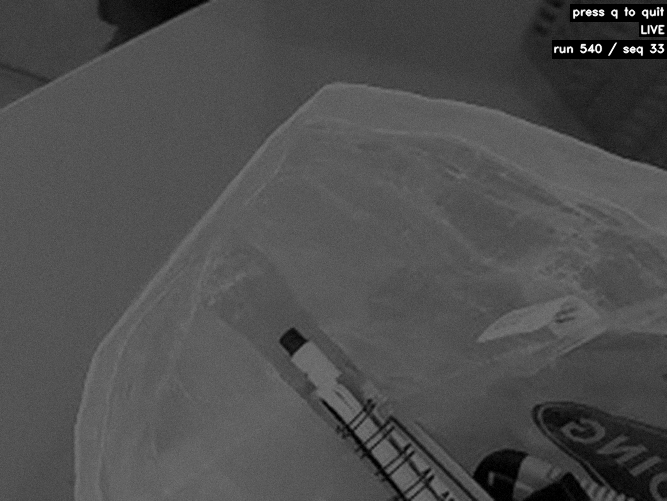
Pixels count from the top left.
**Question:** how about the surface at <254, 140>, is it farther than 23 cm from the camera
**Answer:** Yes.

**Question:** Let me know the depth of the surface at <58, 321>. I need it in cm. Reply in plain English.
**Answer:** Maybe 37.6 cm.

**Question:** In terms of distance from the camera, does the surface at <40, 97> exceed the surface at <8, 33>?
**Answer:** No.

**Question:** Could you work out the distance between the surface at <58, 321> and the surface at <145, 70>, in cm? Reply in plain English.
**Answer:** Approximately 13.2 cm.

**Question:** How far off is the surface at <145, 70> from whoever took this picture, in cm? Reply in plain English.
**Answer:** The surface at <145, 70> sits about 42.7 cm away.

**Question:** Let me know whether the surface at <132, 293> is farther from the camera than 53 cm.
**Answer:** No.

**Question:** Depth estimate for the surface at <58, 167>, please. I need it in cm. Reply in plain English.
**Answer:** That's 40.1 cm.

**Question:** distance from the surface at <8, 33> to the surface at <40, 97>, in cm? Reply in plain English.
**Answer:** Estimated: 114.9 cm.

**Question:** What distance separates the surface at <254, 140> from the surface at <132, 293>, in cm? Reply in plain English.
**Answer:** They're about 9.5 cm apart.

